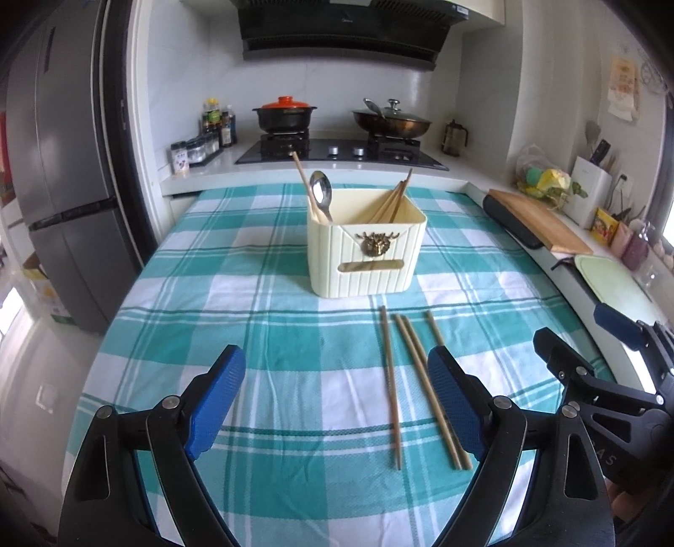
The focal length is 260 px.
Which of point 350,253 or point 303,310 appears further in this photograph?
point 303,310

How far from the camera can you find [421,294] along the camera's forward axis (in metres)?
0.41

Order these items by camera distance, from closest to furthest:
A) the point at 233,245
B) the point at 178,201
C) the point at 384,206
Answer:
the point at 384,206, the point at 233,245, the point at 178,201

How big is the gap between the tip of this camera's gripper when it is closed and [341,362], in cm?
19.1

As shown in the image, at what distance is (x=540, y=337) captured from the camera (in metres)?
0.12

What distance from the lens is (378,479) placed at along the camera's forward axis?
0.648 ft

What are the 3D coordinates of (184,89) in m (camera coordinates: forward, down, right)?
(0.687, -0.742, -0.589)

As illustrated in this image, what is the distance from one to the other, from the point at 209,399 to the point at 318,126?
4.318 ft

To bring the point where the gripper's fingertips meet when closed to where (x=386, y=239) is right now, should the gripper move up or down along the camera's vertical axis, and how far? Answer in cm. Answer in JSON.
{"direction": "up", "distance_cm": 8.7}

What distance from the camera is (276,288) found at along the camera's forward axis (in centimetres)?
40.5

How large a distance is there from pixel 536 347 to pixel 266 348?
0.29 metres

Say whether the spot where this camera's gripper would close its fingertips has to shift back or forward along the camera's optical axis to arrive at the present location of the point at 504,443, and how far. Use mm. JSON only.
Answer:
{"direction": "back", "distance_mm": 77}

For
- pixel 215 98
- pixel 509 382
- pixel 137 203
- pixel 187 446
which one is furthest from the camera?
pixel 215 98

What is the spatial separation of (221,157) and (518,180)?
118.1 centimetres

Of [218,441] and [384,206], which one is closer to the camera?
[218,441]

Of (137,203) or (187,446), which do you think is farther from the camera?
(137,203)

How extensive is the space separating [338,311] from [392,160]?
701 mm

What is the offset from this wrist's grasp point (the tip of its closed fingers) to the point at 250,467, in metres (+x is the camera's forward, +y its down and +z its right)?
(0.069, 0.154, -0.084)

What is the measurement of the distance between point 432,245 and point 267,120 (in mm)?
750

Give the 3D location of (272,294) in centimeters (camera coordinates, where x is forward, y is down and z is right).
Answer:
(39.4, 2.4, -9.5)

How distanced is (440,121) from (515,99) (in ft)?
1.72

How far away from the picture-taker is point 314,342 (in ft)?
1.09

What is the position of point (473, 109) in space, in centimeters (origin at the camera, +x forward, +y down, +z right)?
(92.1, -81.3, 66.4)

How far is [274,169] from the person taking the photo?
2.338 feet

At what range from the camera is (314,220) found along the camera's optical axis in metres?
0.32

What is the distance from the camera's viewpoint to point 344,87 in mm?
1004

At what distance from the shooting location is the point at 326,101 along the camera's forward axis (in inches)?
41.31
